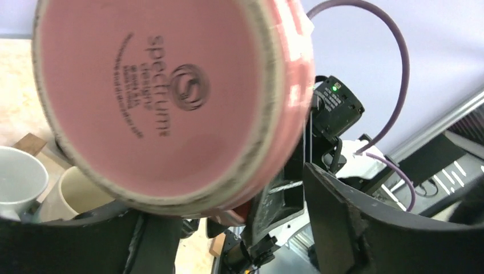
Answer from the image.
1. Would a leftward swipe starting at the wooden block at x=31, y=144, as seen by the camera, head toward the pink mug at x=175, y=78? Answer in JSON.
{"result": "no"}
2. Which horizontal direction in the image must a gripper holding the pink mug at x=175, y=78 go to deliver it to the wooden block at x=31, y=144, right or left? Answer in JSON.
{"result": "left"}
3. Which of the wooden block at x=31, y=144 or the pink mug at x=175, y=78 sits with a smaller gap to the image's upper border? Answer in JSON.
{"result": "the pink mug"}
